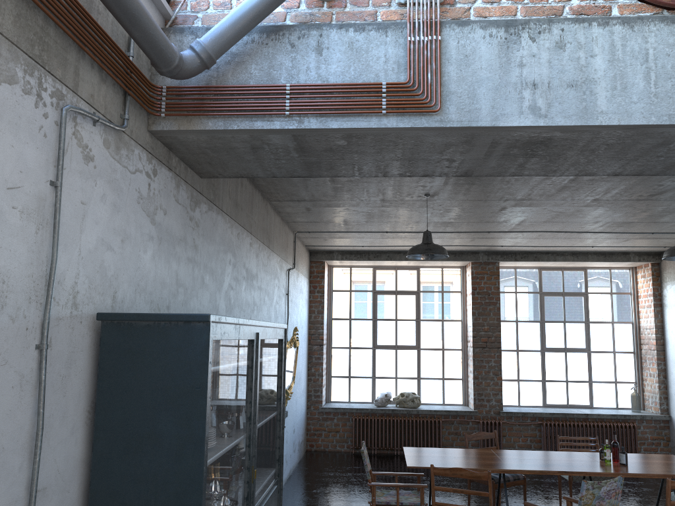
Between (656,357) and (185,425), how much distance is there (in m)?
10.8

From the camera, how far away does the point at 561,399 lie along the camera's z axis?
11.9 meters

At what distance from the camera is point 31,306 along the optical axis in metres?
2.39

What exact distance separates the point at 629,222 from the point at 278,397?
613 centimetres

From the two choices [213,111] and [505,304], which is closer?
[213,111]

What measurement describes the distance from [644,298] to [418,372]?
4.71m

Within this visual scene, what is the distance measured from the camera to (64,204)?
2.64 metres

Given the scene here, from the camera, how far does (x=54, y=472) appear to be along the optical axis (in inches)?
101

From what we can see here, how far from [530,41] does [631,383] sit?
1037cm

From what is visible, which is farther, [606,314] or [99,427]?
[606,314]

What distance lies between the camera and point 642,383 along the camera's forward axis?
1169 cm

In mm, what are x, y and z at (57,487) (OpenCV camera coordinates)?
(-1239, 1035, 2582)

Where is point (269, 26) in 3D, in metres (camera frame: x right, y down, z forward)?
(-0.42, -1.39, 3.60)

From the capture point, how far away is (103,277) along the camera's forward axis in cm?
300

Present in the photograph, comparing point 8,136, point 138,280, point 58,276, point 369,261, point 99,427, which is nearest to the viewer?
point 8,136

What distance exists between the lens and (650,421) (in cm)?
1095

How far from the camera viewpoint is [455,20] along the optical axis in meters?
3.52

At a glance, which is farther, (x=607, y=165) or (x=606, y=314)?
(x=606, y=314)

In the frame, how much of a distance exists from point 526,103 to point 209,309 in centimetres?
295

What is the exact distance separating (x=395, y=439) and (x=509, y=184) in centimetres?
629

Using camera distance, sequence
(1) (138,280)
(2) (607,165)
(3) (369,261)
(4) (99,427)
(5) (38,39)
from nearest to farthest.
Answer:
(5) (38,39) < (4) (99,427) < (1) (138,280) < (2) (607,165) < (3) (369,261)

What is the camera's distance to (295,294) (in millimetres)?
9833

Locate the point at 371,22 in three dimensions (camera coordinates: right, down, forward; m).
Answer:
(0.21, -1.40, 3.55)
